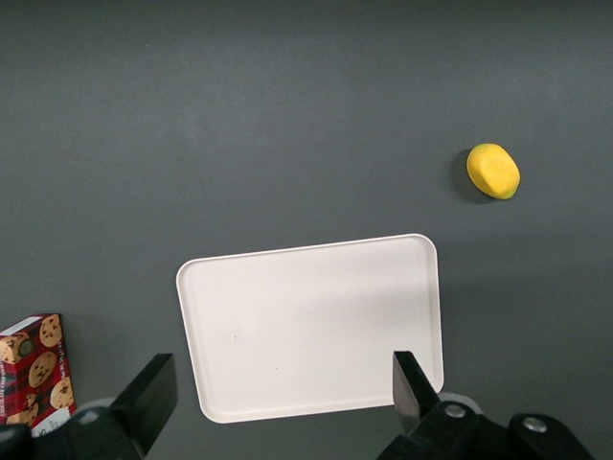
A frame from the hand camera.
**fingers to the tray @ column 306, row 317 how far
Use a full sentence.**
The tray @ column 306, row 317 lies roughly 39.8 cm from the fingertips.

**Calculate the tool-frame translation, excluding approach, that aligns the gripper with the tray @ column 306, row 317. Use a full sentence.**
To center the tray @ column 306, row 317 on the tool axis, the gripper moves 1.1 cm right and 13.5 cm down.

